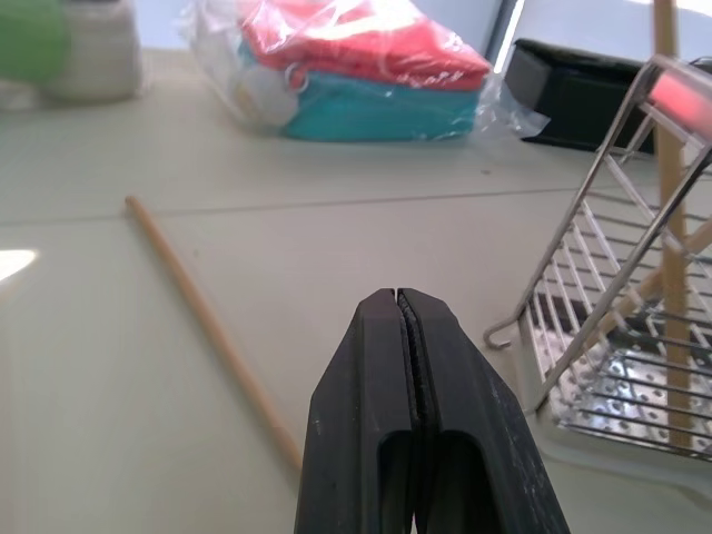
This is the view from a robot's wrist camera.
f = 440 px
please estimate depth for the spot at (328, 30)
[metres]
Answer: That's 0.405 metres.
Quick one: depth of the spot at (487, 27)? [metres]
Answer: The spot at (487, 27) sits about 1.003 metres away.
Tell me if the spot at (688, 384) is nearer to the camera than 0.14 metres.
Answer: No
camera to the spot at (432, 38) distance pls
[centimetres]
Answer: 45.2 centimetres from the camera.
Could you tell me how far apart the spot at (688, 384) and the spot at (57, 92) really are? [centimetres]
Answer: Approximately 48.5 centimetres.
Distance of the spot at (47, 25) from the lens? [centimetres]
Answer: Approximately 34.2 centimetres.
